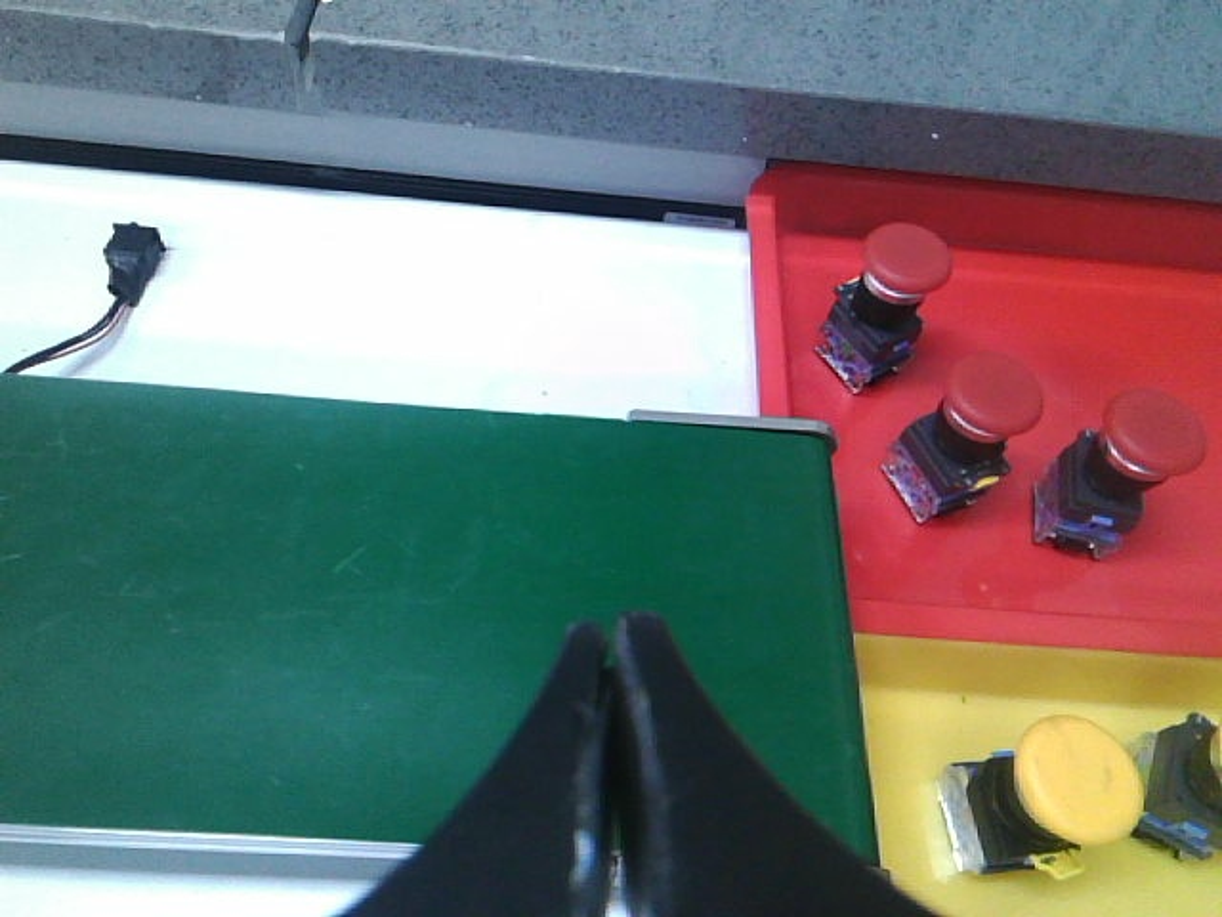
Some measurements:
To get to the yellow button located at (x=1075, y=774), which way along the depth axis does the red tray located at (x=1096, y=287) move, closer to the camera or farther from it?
Closer
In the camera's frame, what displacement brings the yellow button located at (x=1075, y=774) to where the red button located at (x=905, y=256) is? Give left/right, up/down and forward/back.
Left by 1.5 cm, up by 17.6 cm, forward by 11.0 cm
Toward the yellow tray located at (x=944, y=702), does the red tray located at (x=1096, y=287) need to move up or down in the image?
Down
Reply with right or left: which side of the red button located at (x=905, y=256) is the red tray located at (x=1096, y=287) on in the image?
Right
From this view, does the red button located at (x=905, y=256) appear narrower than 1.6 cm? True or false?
False
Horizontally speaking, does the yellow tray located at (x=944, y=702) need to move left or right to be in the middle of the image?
Left
